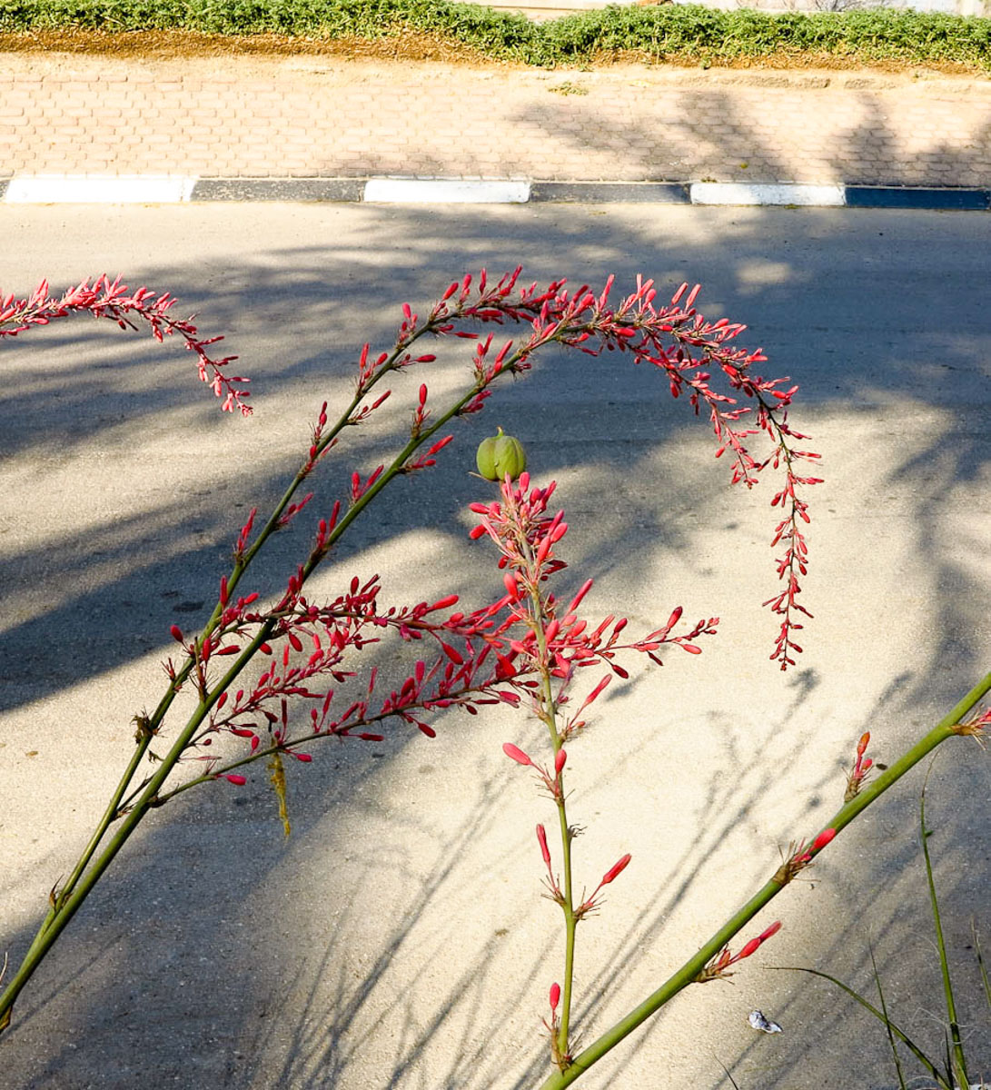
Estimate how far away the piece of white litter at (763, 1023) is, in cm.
323.8
